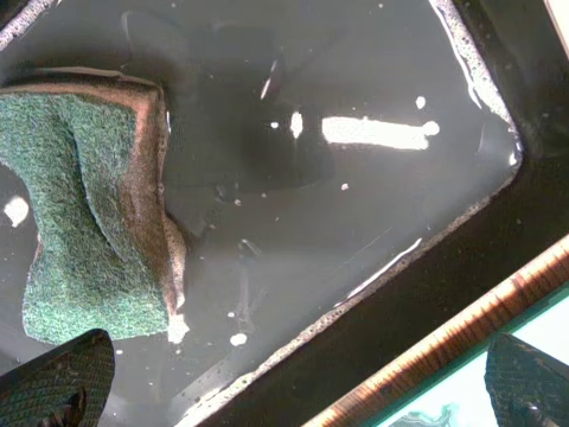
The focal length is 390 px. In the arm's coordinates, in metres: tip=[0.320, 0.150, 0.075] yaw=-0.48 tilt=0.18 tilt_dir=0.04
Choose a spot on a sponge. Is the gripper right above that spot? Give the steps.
Sponge: pixel (74, 129)
Going straight down, the gripper lands at: (269, 229)
Offset right in the picture ≈ -0.063 m
Offset up in the picture ≈ 0.046 m
Picture right, in the arm's axes = (cos(yaw), sin(yaw)) = (cos(-0.48), sin(-0.48)) = (0.887, -0.462)
Picture up, in the arm's axes = (-sin(yaw), cos(yaw)) = (0.462, 0.887)
Move = offset right × picture right + offset up × picture up = -0.063 × (0.887, -0.462) + 0.046 × (0.462, 0.887) = (-0.035, 0.070) m
New position = tip + move = (0.320, 0.150) + (-0.035, 0.070) = (0.285, 0.220) m
Length of the move = √((-0.035)² + 0.070²) = 0.078 m
Lined up (within 0.02 m)? 0.078 ≥ 0.02, so no
